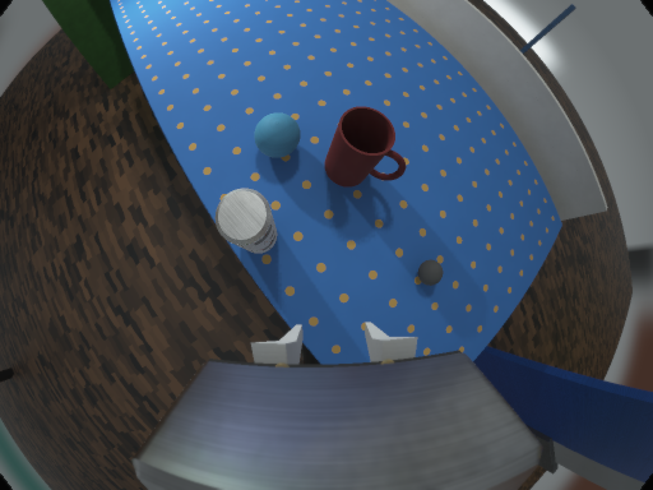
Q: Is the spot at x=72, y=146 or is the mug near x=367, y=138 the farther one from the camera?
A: The spot at x=72, y=146.
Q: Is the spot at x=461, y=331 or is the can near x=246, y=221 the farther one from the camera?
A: The spot at x=461, y=331.
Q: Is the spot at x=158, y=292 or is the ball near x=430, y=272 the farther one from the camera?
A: The spot at x=158, y=292.
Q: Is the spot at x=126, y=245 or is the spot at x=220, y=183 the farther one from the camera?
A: The spot at x=126, y=245.
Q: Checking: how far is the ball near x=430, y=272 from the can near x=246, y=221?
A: 10.4 inches.
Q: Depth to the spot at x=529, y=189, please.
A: 17.6 inches.
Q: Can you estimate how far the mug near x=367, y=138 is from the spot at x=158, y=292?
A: 47.8 inches.
